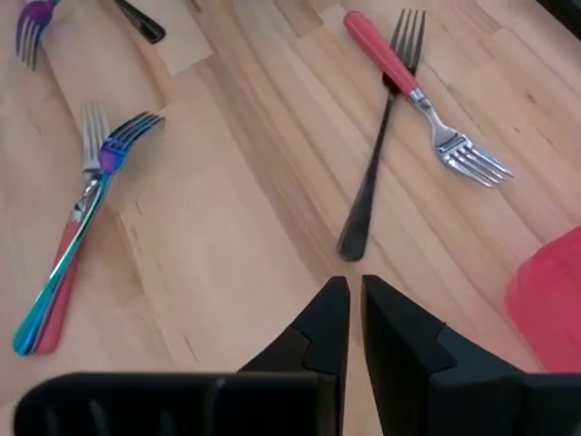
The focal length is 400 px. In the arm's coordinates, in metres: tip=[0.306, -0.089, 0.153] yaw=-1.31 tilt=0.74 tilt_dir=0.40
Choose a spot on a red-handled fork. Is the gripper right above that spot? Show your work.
Red-handled fork: pixel (458, 152)
Spot straight below the gripper: (368, 338)
Error right in the picture ≈ 0.071 m
Error up in the picture ≈ 0.131 m
Picture right, in the arm's axes = (cos(yaw), sin(yaw)) = (cos(-1.31), sin(-1.31)) = (0.258, -0.966)
Picture up, in the arm's axes = (-sin(yaw), cos(yaw)) = (0.966, 0.258)
Move = error right × picture right + error up × picture up = 0.071 × (0.258, -0.966) + 0.131 × (0.966, 0.258) = (0.145, -0.035) m
Target = tip + move = (0.306, -0.089) + (0.145, -0.035) = (0.451, -0.124) m
Distance to move = √(0.145² + (-0.035)²) = 0.149 m
Lined up (within 0.02 m)? 0.149 ≥ 0.02, so no
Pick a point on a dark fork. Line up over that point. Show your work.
Dark fork: pixel (409, 34)
Spot straight below the gripper: (368, 338)
Error right in the picture ≈ 0.045 m
Error up in the picture ≈ 0.242 m
Picture right, in the arm's axes = (cos(yaw), sin(yaw)) = (cos(-1.31), sin(-1.31)) = (0.258, -0.966)
Picture up, in the arm's axes = (-sin(yaw), cos(yaw)) = (0.966, 0.258)
Move = error right × picture right + error up × picture up = 0.045 × (0.258, -0.966) + 0.242 × (0.966, 0.258) = (0.245, 0.019) m
Target = tip + move = (0.306, -0.089) + (0.245, 0.019) = (0.551, -0.070) m
Distance to move = √(0.245² + 0.019²) = 0.246 m
Lined up before the move (within 0.02 m)? 0.246 ≥ 0.02, so no
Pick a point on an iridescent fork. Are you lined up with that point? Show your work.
Iridescent fork: pixel (34, 18)
Spot straight below the gripper: (368, 338)
Error right in the picture ≈ -0.298 m
Error up in the picture ≈ 0.290 m
Picture right, in the arm's axes = (cos(yaw), sin(yaw)) = (cos(-1.31), sin(-1.31)) = (0.258, -0.966)
Picture up, in the arm's axes = (-sin(yaw), cos(yaw)) = (0.966, 0.258)
Move = error right × picture right + error up × picture up = -0.298 × (0.258, -0.966) + 0.290 × (0.966, 0.258) = (0.203, 0.363) m
Target = tip + move = (0.306, -0.089) + (0.203, 0.363) = (0.509, 0.274) m
Distance to move = √(0.203² + 0.363²) = 0.416 m
Lined up (within 0.02 m)? 0.416 ≥ 0.02, so no
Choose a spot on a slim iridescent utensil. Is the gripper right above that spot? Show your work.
Slim iridescent utensil: pixel (116, 148)
Spot straight below the gripper: (368, 338)
Error right in the picture ≈ -0.184 m
Error up in the picture ≈ 0.138 m
Picture right, in the arm's axes = (cos(yaw), sin(yaw)) = (cos(-1.31), sin(-1.31)) = (0.258, -0.966)
Picture up, in the arm's axes = (-sin(yaw), cos(yaw)) = (0.966, 0.258)
Move = error right × picture right + error up × picture up = -0.184 × (0.258, -0.966) + 0.138 × (0.966, 0.258) = (0.086, 0.213) m
Target = tip + move = (0.306, -0.089) + (0.086, 0.213) = (0.392, 0.124) m
Distance to move = √(0.086² + 0.213²) = 0.230 m
Lined up (within 0.02 m)? 0.230 ≥ 0.02, so no
